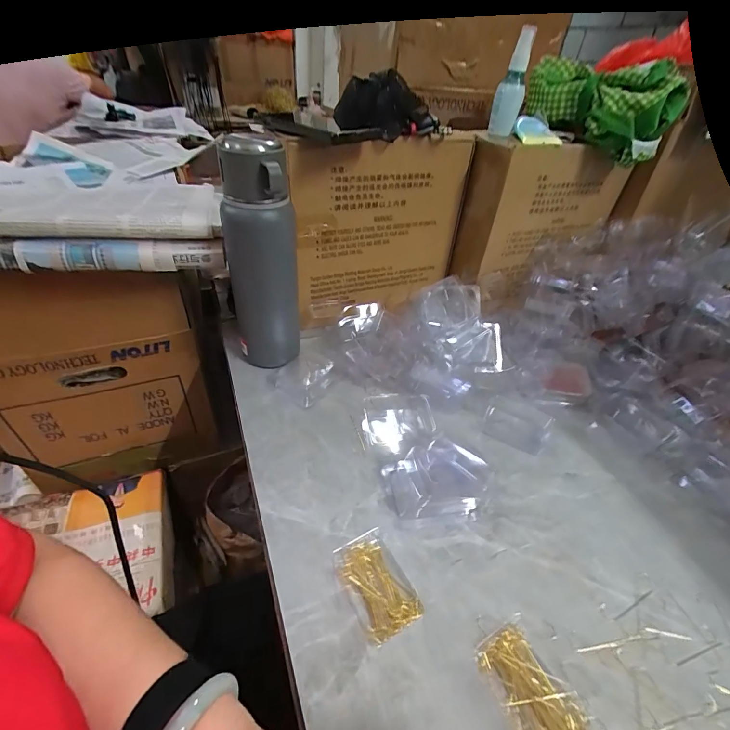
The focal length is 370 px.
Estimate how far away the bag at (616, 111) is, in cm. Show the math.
Edge pixels: (524, 103), (687, 107)
Real size ≈ 23.4 cm
Size in pixels = √((687 - 524)² + (107 - 103)²) = 163 px
Depth = focal length · real size / size in pixels = 370 · 23.4 / 163 = 53.1 cm
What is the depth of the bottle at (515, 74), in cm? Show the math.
Edge pixels: (529, 24), (497, 136)
Real size ≈ 15.8 cm
Size in pixels = √((529 - 497)² + (136 - 24)²) = 116 px
Depth = focal length · real size / size in pixels = 370 · 15.8 / 116 = 50.4 cm
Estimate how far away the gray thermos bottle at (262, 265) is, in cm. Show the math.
Edge pixels: (249, 133), (271, 369)
Real size ≈ 29.1 cm
Size in pixels = √((271 - 249)² + (369 - 133)²) = 237 px
Depth = focal length · real size / size in pixels = 370 · 29.1 / 237 = 45.4 cm
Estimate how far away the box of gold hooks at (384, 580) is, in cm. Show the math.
Edge pixels: (349, 542), (400, 632)
Real size ≈ 8.8 cm
Size in pixels = √((400 - 349)² + (632 - 542)²) = 103 px
Depth = focal length · real size / size in pixels = 370 · 8.8 / 103 = 31.6 cm
